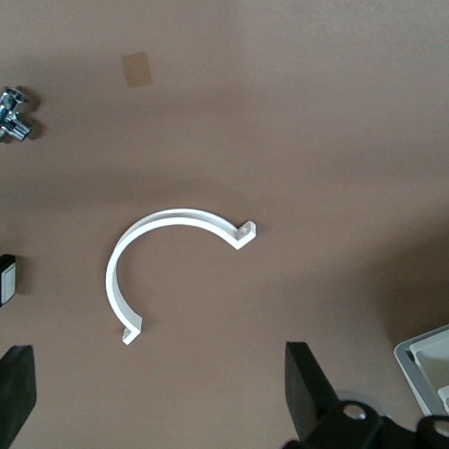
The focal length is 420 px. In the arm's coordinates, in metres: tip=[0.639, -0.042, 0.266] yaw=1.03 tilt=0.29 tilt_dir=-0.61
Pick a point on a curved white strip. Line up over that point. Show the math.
Curved white strip: pixel (235, 236)
Where the gripper would land: (183, 151)
Gap right in the picture ~ 0.052 m
Gap up in the picture ~ -0.087 m
Picture right, in the arm's axes = (cos(yaw), sin(yaw)) = (cos(1.03), sin(1.03)) = (0.515, 0.857)
Picture up, in the arm's axes = (-sin(yaw), cos(yaw)) = (-0.857, 0.515)
Move = gap right * picture right + gap up * picture up = 0.052 * (0.515, 0.857) + (-0.087) * (-0.857, 0.515) = (0.101, 0.000) m
Goal = tip + move = (0.639, -0.042) + (0.101, 0.000) = (0.740, -0.042) m
Distance to move = sqrt(0.101**2 + 0.000**2) = 0.101 m
Lined up before moving (within 0.02 m)? 0.101 >= 0.02, so no
